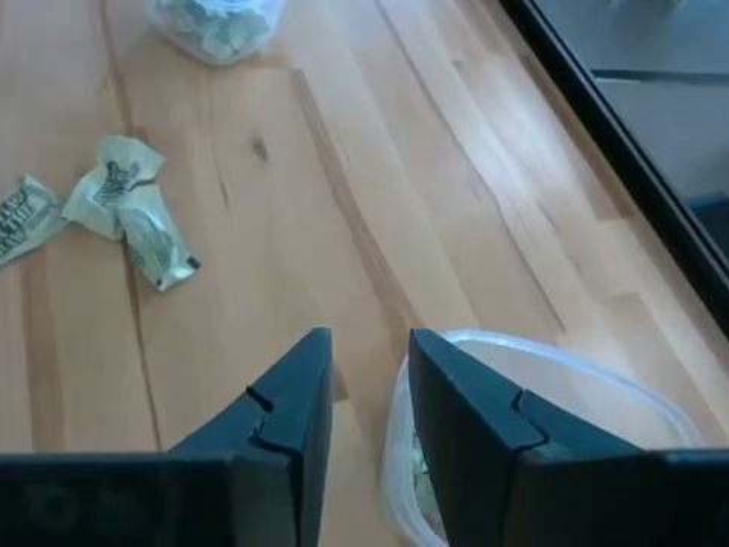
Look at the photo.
Q: To tow the candy wrapper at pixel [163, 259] closer to the centre of the photo, which side of it should the rope be tied to, left or right?
1. right
2. left
A: 1
Q: If you stood behind the camera looking the way it points, which hand would be on the side of the candy wrapper: right or left?
1. right
2. left
A: 2
